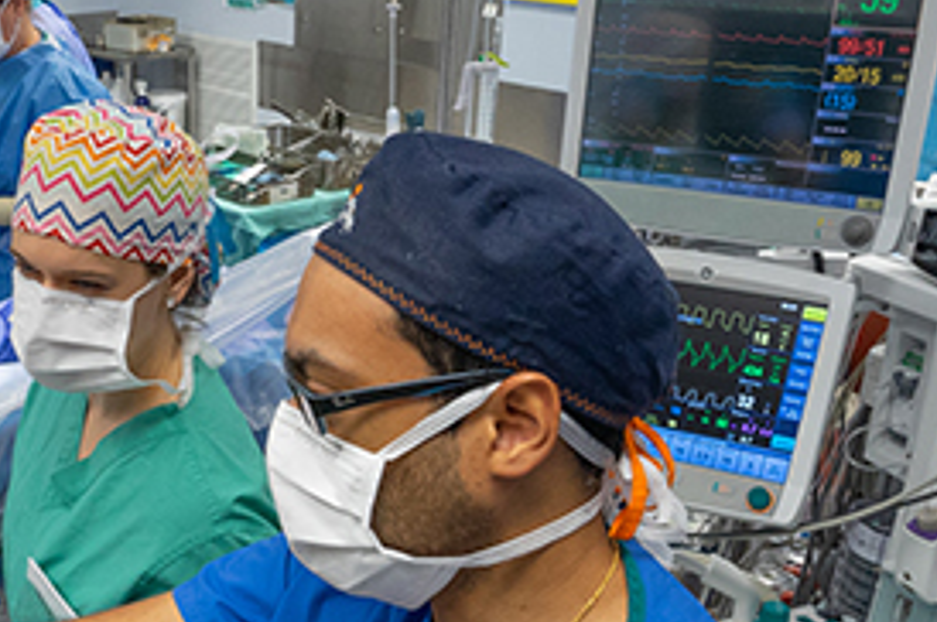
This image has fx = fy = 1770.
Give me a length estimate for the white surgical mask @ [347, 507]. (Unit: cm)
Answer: 17.8 cm.
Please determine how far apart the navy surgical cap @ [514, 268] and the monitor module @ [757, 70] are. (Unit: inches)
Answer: 37.3 in.
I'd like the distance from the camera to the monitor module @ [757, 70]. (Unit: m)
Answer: 1.777 m.
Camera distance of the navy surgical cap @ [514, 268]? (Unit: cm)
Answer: 93.9 cm.
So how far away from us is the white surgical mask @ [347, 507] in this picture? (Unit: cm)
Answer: 100.0 cm.
